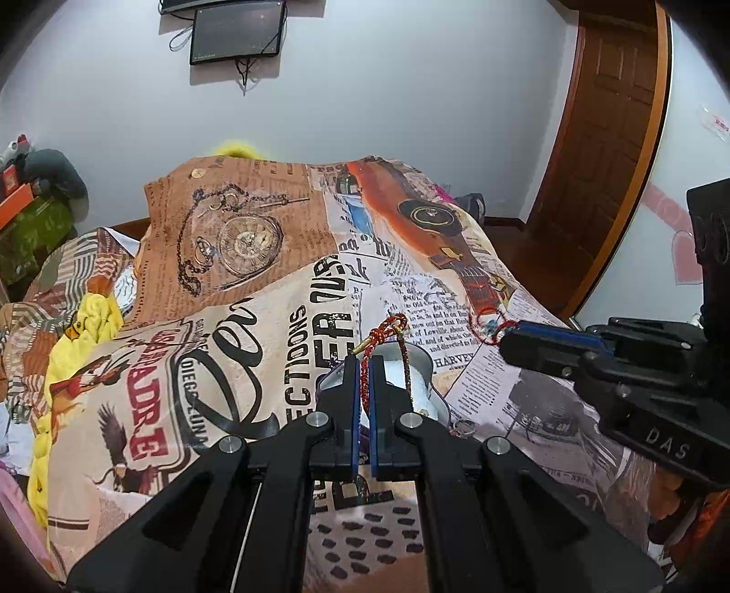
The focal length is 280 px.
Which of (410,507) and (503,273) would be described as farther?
(503,273)

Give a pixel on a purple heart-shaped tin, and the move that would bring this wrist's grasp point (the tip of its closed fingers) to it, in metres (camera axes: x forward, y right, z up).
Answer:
(417, 365), offset (0.105, 0.045, -0.027)

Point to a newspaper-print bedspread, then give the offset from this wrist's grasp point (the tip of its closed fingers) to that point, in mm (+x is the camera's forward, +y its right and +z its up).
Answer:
(256, 319), offset (172, -125, 5)

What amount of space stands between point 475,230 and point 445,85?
43.57 inches

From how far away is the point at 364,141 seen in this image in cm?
130.0

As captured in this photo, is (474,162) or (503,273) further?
(474,162)

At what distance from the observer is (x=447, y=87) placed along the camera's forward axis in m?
1.181

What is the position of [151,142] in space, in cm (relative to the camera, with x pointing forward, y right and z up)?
(88.4, -101.0, 71.6)

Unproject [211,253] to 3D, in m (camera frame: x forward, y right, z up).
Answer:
(0.448, -0.279, 0.073)

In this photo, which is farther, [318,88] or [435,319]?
[318,88]

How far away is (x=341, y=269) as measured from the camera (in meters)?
0.366

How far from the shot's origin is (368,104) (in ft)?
3.819

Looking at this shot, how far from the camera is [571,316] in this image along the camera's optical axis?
3.621 feet

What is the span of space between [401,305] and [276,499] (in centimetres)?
28.2

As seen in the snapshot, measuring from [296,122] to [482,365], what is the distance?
1.312 meters

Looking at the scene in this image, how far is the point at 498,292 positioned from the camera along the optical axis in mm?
369

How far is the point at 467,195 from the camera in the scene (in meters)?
1.575

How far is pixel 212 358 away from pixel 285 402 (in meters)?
0.088

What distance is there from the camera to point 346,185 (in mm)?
709

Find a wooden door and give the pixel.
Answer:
(602,136)

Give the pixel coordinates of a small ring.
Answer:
[462,428]
